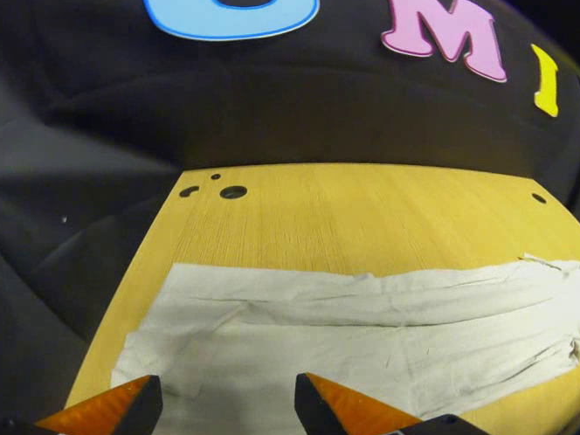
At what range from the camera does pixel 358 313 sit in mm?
263

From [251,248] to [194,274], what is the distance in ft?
0.29

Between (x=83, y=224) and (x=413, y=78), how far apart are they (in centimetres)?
76.3

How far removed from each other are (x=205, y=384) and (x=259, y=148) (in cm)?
50.5

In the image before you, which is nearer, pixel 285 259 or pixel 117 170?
pixel 285 259

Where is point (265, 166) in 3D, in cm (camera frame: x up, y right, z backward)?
(13.0, -5.0, -61.5)

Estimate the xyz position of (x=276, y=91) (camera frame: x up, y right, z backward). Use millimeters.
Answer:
(277, -12, -493)

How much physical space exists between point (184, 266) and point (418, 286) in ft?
0.95

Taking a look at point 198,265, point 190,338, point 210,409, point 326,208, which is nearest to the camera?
point 210,409

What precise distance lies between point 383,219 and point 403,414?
371 millimetres

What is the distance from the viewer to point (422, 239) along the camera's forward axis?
38.3 centimetres

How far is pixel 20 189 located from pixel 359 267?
2.026 feet

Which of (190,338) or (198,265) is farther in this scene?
(198,265)

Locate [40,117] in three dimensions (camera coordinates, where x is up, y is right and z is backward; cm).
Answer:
(26.0, -46.8, -35.9)

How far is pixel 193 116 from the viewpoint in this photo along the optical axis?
0.50 meters

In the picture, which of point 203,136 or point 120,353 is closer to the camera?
point 120,353

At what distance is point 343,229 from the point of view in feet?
1.35

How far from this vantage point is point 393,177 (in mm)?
559

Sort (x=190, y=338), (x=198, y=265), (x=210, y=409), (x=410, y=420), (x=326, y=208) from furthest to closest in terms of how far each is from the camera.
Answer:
1. (x=326, y=208)
2. (x=198, y=265)
3. (x=190, y=338)
4. (x=210, y=409)
5. (x=410, y=420)

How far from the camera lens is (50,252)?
41.3cm

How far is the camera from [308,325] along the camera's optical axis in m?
0.25

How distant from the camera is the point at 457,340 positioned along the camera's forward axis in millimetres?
225

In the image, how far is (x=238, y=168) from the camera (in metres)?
0.61
